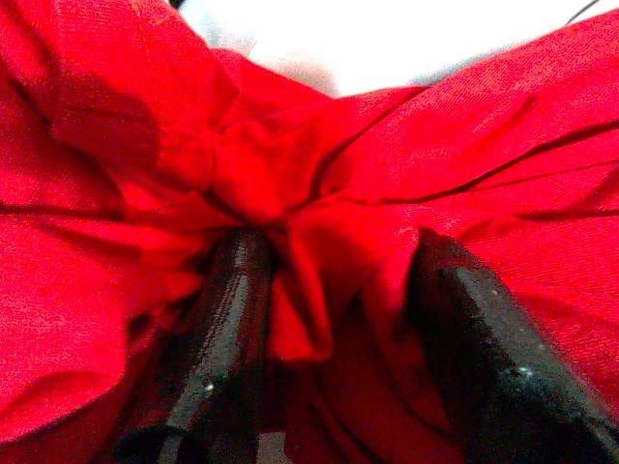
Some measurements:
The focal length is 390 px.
From the camera, how far is the red garment located at (x=320, y=175)?
Options: 17.5 centimetres | 9.2 centimetres
Answer: 9.2 centimetres
How far is the spot at pixel (x=589, y=323) from where the picture was taken?
Options: 3.7 centimetres | 8.2 centimetres
Answer: 8.2 centimetres
Which is further off, the spot at pixel (x=422, y=380) or the spot at pixel (x=546, y=90)?
Options: the spot at pixel (x=422, y=380) | the spot at pixel (x=546, y=90)
Answer: the spot at pixel (x=546, y=90)
Find the depth of the spot at pixel (x=552, y=192).
Options: 5.7 centimetres | 17.0 centimetres | 9.9 centimetres
Answer: 9.9 centimetres
From where this photo was taken, how far away is the spot at pixel (x=487, y=214)?
Options: 5.9 centimetres | 9.8 centimetres
Answer: 9.8 centimetres
Work out how far the spot at pixel (x=497, y=209) is from the camera's viewpoint.
Options: 4.6 centimetres | 2.2 centimetres | 9.8 centimetres | 1.0 centimetres
Answer: 9.8 centimetres
How far apart, point to point, are the spot at pixel (x=487, y=214) and the red garment located at (x=320, y=175)?
Options: 8.6 centimetres | 4.4 centimetres
Answer: 4.4 centimetres
Not the pixel distance, the real one: how far is the spot at pixel (x=422, y=380) from the spot at pixel (x=546, y=90)?
Options: 38.1 centimetres | 17.5 centimetres | 83.0 centimetres | 8.1 centimetres
Answer: 8.1 centimetres
